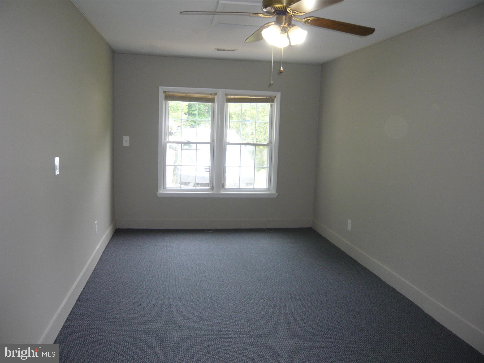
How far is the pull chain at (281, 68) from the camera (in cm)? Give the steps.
Endpoints: (283, 47), (279, 74)
Actual span ≈ 16.4 cm
Span in pixels = √((283 - 279)² + (74 - 47)²) = 27 px
Focal length ≈ 390 px
Distance from the camera = focal length × actual span / span in pixels = 390 × 16.4 / 27 = 236.9 cm
